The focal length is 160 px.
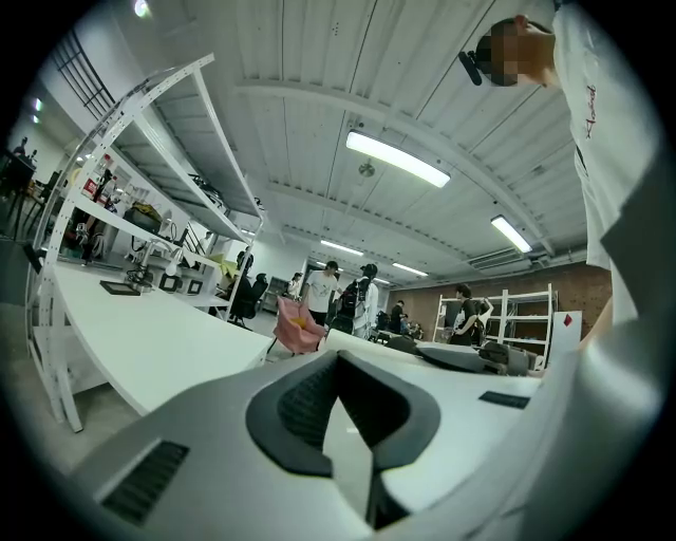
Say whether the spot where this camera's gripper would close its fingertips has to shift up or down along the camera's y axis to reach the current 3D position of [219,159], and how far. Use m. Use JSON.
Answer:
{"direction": "up", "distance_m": 0.980}

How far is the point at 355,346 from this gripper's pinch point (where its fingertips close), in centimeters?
7.8

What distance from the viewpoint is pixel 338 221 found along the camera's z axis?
374.2cm

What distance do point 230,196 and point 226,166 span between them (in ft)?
2.065

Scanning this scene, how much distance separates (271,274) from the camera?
16.885ft

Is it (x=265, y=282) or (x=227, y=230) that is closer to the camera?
(x=227, y=230)

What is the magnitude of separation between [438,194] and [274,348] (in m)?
3.500

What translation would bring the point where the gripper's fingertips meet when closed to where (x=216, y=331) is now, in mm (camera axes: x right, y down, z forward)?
(-462, 187, 387)

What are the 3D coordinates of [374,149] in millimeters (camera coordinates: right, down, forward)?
(385, -1187, 1358)

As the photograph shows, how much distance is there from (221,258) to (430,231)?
142.56 inches

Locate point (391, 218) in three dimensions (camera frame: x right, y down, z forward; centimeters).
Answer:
(111.4, -100.5, 303.7)

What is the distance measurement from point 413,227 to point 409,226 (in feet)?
0.300

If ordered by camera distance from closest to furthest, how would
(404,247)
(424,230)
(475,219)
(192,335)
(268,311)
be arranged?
1. (192,335)
2. (475,219)
3. (424,230)
4. (404,247)
5. (268,311)

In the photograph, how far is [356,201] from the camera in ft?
9.337

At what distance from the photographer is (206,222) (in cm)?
149.0

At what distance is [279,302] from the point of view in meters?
2.250

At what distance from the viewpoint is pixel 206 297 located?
1.499 meters

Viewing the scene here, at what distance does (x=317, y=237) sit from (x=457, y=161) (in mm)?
4072

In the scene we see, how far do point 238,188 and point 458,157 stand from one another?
2.414 m

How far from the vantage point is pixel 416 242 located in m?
3.584

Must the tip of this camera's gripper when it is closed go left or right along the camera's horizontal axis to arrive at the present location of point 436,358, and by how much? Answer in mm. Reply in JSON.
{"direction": "right", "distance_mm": 109}

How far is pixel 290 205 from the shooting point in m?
3.562

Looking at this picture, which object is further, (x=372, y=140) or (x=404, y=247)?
(x=404, y=247)

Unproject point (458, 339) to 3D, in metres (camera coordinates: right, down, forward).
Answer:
(1.545, 0.903, 1.614)

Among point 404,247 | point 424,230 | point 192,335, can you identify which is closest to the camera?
point 192,335

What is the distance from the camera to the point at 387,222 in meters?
3.080
